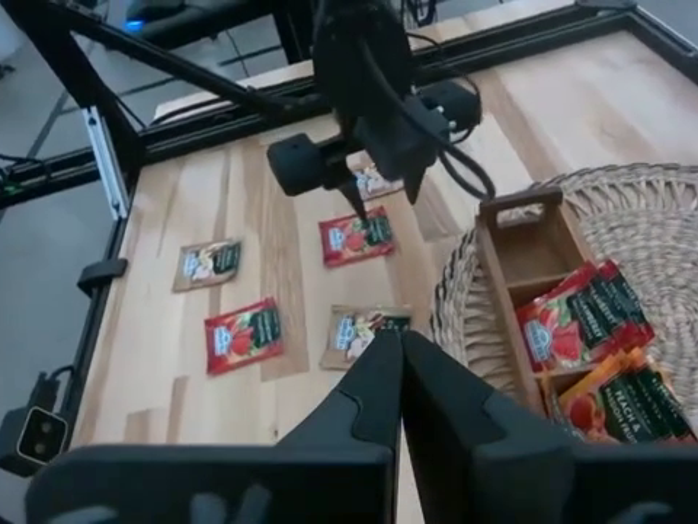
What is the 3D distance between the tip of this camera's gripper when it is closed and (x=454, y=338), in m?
0.308

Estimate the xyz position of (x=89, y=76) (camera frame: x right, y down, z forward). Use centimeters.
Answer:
(-33.2, -23.7, 60.4)

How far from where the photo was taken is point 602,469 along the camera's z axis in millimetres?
35

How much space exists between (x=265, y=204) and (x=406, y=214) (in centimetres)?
18.0

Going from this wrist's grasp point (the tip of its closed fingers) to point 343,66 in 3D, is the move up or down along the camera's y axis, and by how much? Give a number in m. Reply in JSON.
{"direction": "up", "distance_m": 0.136}

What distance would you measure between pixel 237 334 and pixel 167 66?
37.5cm

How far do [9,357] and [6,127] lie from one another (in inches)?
78.49

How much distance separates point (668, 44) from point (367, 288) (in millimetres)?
491

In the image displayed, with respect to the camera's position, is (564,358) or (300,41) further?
(300,41)

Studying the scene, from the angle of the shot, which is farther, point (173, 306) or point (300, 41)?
point (300, 41)

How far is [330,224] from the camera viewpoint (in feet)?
1.736

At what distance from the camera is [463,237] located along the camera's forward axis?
47.3 cm

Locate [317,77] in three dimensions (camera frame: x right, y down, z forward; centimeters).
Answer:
(-1.9, -11.0, 28.3)

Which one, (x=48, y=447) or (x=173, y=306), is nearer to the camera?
(x=48, y=447)

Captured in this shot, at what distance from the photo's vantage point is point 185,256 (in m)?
0.553

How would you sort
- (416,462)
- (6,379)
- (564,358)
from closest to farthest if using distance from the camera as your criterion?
(416,462) < (564,358) < (6,379)

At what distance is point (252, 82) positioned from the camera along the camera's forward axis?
2.584 feet

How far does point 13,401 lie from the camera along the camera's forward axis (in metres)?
1.595

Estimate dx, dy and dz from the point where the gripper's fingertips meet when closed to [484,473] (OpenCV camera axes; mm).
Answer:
(5, 6, -54)

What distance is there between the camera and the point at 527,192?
399 mm

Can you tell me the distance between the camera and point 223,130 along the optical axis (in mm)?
691

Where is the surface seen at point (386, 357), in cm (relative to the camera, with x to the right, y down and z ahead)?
(0.7, 1.8, 9.0)

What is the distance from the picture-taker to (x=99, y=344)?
500 mm

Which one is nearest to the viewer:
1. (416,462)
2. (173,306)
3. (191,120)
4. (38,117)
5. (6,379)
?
(416,462)

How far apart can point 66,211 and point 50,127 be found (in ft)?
3.095

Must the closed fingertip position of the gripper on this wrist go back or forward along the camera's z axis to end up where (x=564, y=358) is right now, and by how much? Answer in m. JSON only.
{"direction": "forward", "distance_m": 0.223}

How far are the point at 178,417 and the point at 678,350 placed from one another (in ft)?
1.361
